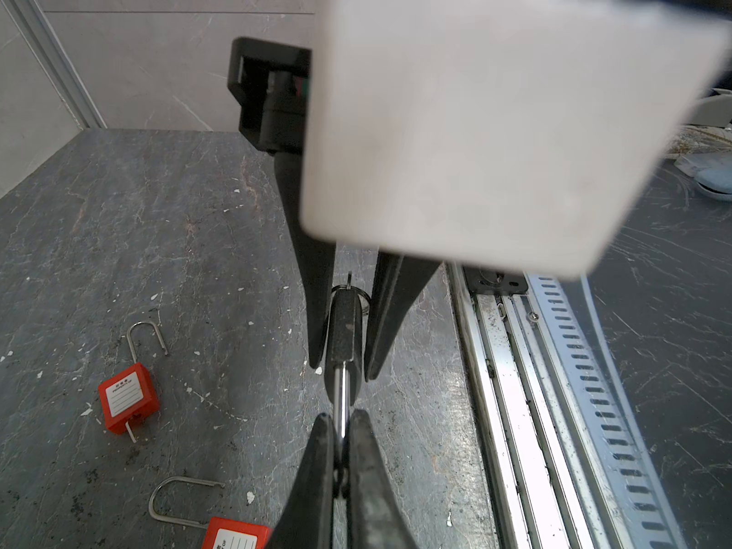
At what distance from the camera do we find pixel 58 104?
0.556 m

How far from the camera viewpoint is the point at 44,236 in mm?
411

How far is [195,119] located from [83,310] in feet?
1.563

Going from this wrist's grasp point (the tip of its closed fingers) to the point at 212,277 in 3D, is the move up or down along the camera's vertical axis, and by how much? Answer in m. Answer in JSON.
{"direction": "up", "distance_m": 0.044}

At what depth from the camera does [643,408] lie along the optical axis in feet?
1.053

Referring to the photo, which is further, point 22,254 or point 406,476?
point 22,254

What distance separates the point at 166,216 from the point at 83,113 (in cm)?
41.2

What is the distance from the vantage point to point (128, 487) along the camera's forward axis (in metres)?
0.252

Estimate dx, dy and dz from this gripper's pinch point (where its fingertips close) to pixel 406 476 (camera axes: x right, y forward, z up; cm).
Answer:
(4.2, 17.8, -11.4)

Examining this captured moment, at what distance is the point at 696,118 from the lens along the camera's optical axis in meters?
0.627

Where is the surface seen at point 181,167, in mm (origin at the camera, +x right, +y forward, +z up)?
(-336, 526, 182)

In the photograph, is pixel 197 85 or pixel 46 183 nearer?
pixel 46 183

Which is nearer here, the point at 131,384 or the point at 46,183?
the point at 131,384

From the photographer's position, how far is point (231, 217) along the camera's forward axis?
455mm

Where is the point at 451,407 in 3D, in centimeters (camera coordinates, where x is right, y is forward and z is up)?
(8.1, 31.1, -11.9)

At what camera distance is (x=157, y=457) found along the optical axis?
266 millimetres

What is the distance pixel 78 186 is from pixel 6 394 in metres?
0.346

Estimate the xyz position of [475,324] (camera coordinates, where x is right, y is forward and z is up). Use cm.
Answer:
(12.4, 36.9, -5.2)

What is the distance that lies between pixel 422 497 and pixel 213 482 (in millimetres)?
174

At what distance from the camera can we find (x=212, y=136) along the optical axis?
594 millimetres

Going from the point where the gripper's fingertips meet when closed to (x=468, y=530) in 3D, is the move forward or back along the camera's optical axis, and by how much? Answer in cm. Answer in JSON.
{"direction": "forward", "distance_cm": 16.1}

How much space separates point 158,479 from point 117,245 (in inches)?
12.12

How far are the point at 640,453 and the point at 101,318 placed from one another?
56.2cm

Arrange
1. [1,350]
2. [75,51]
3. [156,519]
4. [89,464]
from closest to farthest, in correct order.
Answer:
[156,519]
[89,464]
[1,350]
[75,51]

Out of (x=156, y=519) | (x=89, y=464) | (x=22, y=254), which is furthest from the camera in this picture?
(x=22, y=254)

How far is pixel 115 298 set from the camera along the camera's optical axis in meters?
0.358

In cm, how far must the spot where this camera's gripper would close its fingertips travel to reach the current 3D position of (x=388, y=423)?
22.0
